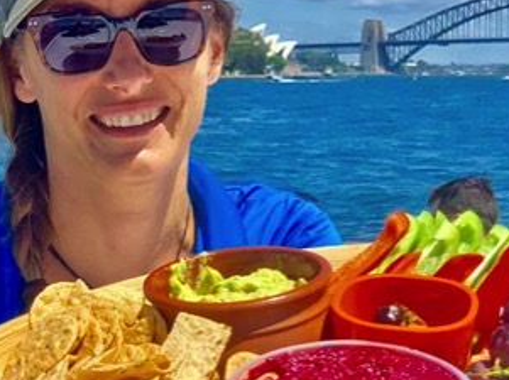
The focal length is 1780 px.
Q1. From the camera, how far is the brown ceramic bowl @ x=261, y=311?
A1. 1.101 metres

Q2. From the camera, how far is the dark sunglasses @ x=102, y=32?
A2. 1.214 metres

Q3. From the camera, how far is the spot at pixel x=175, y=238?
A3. 1.397 metres

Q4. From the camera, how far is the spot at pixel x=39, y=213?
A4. 1.349 metres

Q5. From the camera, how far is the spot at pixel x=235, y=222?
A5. 1.417 metres

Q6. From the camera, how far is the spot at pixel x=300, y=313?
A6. 1.117 metres

